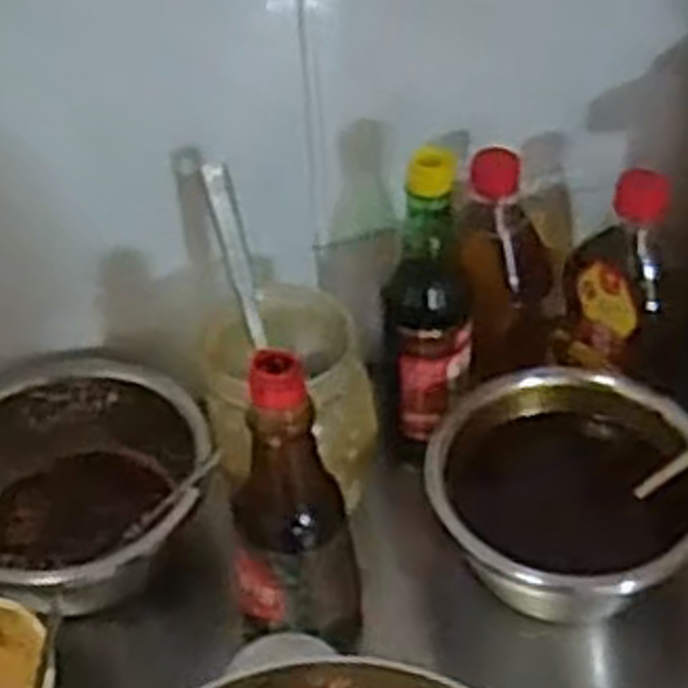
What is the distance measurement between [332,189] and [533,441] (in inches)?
9.81

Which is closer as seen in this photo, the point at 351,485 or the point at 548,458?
the point at 351,485

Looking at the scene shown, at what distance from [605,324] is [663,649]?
0.219m

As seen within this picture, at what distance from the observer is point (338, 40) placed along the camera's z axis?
2.634 feet

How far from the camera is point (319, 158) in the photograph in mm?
837

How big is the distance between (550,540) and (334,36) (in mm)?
407

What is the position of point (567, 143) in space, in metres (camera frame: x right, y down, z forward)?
(0.157, -0.141, 0.885)

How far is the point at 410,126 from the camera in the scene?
0.851 meters

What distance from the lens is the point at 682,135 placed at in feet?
2.730

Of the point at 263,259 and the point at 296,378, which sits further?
the point at 263,259

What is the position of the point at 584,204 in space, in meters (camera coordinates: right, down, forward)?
(0.172, -0.100, 0.902)

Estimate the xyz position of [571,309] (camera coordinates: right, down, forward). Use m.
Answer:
(0.151, -0.023, 0.838)

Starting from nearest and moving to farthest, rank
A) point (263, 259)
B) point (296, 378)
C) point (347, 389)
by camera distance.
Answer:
1. point (296, 378)
2. point (347, 389)
3. point (263, 259)

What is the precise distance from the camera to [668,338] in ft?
2.915

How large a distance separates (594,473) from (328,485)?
0.292m

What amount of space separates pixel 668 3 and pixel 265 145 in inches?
11.35

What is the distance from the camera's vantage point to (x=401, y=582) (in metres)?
0.911

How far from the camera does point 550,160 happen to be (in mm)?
887

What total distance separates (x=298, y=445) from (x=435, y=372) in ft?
0.526

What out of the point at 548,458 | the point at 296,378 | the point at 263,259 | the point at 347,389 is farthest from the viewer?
the point at 548,458

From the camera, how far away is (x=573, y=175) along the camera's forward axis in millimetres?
896

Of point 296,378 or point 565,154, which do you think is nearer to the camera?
point 296,378

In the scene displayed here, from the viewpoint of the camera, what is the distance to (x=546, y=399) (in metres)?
0.786
